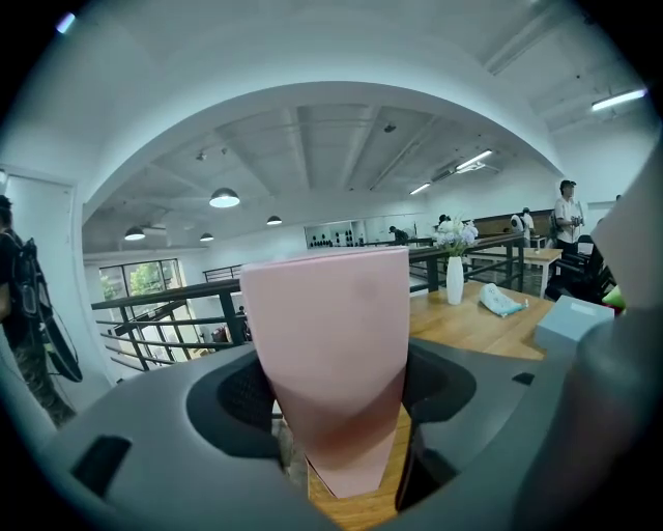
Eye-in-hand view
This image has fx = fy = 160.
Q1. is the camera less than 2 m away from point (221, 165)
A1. Nope.

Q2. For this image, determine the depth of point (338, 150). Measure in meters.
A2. 3.696 m.

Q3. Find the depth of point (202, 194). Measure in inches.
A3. 143.9 in.

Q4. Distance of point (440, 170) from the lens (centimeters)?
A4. 426.4 cm.

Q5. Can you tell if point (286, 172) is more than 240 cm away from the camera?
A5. Yep.

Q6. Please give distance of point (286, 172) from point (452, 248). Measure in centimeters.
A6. 504.7 cm.

